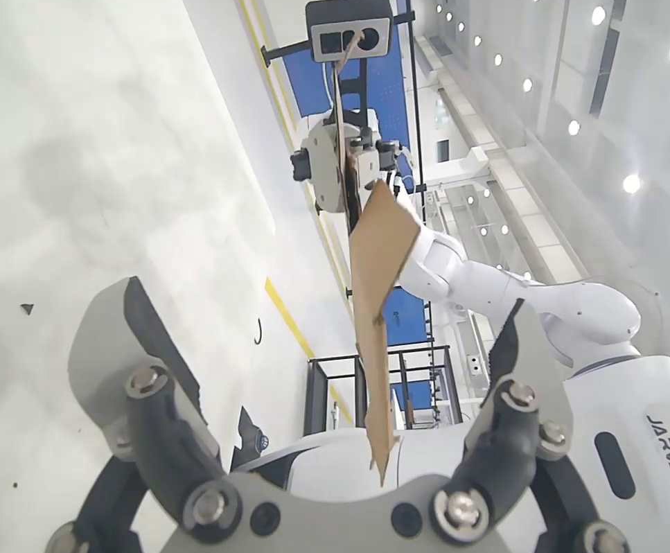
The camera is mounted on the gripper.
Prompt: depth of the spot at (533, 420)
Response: Roughly 7.1 cm.

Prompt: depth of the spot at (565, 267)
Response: Roughly 489.4 cm.

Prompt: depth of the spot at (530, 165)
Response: Roughly 543.0 cm.

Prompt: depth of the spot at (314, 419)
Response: Roughly 239.7 cm.

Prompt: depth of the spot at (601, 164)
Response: Roughly 431.2 cm.

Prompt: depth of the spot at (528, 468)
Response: Roughly 6.2 cm.

